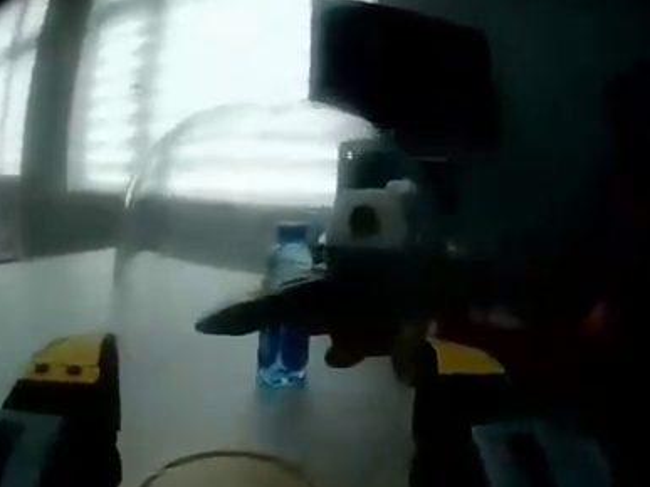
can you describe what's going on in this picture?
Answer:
it's a dim, blurry view from a gripper, looking across a pale table towards bright windows with blinds. a hand is reaching in from the right near a plastic bottle standing on the table. the right side of the scene is very dark, and the gripper's fingers show at the lower left and right.
How distant is the point at pixel 288,351 from point 108,9?
Answer:
My estimate is 2.43 m.
depth of the point at pixel 288,351
Answer:
Its depth is about 0.44 m.
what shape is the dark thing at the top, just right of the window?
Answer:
it's roughly rectangular.
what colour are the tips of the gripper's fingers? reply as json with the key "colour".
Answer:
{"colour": "yellow"}
